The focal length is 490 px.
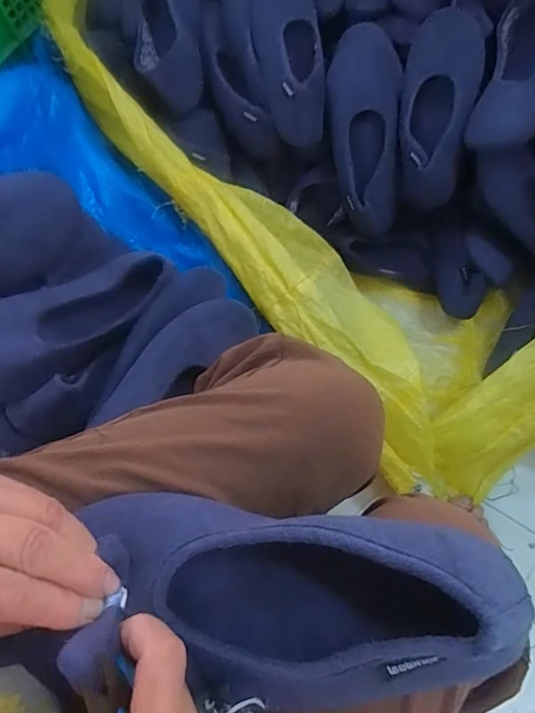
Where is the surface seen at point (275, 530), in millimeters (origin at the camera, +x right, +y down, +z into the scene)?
(4, 85, 236)

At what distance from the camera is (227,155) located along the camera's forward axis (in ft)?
2.54

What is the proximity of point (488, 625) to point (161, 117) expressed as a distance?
2.637ft

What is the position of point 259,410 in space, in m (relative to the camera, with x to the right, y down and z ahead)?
(-0.005, 0.034, 0.306)

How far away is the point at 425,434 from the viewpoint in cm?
63.5

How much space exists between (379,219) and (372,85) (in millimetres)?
184

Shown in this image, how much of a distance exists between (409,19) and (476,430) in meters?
0.61

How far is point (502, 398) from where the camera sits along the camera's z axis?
2.167ft

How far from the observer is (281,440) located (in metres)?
0.30

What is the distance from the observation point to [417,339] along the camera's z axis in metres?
0.80

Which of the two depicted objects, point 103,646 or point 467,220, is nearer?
point 103,646

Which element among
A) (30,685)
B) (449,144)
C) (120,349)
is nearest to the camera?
(30,685)

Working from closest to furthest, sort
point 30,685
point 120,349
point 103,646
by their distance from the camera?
1. point 103,646
2. point 30,685
3. point 120,349

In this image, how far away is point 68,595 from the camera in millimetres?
218

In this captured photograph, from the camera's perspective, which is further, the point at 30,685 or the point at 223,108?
the point at 223,108

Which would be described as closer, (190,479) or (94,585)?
(94,585)

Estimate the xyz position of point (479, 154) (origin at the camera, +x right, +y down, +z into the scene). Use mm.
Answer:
(298, -283, 693)

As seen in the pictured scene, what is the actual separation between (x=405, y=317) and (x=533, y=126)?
312mm

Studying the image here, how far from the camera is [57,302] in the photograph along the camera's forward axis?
1.707 ft

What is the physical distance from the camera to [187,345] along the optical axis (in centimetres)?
51.7

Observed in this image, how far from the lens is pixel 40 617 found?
20.5 cm

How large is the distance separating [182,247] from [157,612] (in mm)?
549

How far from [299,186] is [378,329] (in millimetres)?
284
